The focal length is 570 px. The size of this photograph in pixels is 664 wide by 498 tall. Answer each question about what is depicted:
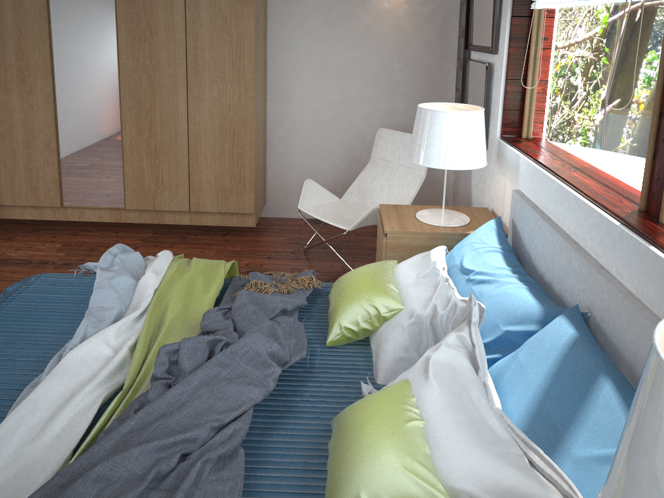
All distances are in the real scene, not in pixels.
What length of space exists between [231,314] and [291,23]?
8.48 feet

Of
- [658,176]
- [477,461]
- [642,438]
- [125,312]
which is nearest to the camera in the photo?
[642,438]

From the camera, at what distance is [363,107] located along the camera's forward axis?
4179 millimetres

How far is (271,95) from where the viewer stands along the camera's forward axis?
4.16m

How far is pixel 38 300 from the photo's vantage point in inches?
98.5

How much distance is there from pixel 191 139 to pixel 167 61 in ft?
1.72

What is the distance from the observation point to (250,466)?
1.68 metres

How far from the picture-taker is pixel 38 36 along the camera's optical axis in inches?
136

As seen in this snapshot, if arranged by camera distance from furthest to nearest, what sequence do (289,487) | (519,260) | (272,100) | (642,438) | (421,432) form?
(272,100) > (519,260) > (289,487) > (421,432) > (642,438)

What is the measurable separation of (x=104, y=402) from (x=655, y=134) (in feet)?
6.25

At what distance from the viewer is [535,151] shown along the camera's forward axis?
269 centimetres

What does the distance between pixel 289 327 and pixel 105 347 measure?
642mm

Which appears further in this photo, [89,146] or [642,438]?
[89,146]

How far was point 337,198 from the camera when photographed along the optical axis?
3.94 m

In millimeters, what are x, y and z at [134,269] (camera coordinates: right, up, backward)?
(-909, -90, -2685)

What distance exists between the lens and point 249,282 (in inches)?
103

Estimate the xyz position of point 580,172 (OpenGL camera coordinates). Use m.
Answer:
(1.02, 0.31, -2.33)

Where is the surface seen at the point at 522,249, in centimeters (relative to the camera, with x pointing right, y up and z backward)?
(85, 0, -257)

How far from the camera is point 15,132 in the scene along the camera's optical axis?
3.71 metres

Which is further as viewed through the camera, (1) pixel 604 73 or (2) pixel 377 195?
(2) pixel 377 195

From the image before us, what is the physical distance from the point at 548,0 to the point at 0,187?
142 inches

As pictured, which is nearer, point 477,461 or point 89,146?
point 477,461

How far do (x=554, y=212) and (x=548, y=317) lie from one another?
0.51 meters
